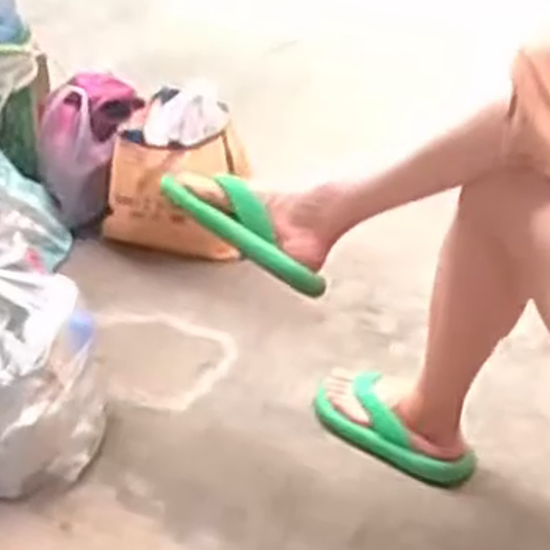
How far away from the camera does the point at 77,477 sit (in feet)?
4.737

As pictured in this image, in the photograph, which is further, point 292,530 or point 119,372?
point 119,372

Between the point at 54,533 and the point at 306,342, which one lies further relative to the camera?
the point at 306,342

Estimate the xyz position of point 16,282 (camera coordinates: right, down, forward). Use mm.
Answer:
(-380, 11, 1459)

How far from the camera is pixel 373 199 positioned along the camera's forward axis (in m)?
1.226

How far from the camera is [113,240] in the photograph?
204.5 centimetres

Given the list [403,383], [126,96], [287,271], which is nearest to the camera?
[287,271]

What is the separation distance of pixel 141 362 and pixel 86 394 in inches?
7.79

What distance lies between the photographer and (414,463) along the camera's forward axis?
4.682 ft

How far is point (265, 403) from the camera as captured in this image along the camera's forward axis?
1.588 metres

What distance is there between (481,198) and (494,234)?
0.150 ft

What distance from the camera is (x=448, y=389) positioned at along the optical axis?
137.5 cm

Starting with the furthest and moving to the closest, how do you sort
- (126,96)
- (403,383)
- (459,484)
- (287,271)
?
(126,96)
(403,383)
(459,484)
(287,271)

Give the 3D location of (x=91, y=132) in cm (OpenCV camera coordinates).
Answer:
(-36.3, -28.1, 199.5)

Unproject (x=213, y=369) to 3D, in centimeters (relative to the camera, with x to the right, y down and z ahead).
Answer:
(-10.1, 15.5, 165.4)

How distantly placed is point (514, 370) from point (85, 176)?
0.890 m

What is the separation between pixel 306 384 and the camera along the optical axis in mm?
1622

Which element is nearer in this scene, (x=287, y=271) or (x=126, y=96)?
(x=287, y=271)

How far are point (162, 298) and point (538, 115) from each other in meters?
1.129

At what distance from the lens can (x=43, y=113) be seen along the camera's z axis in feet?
6.946

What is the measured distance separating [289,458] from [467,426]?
270mm

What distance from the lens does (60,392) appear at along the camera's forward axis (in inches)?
55.32

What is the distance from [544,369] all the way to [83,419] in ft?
2.440
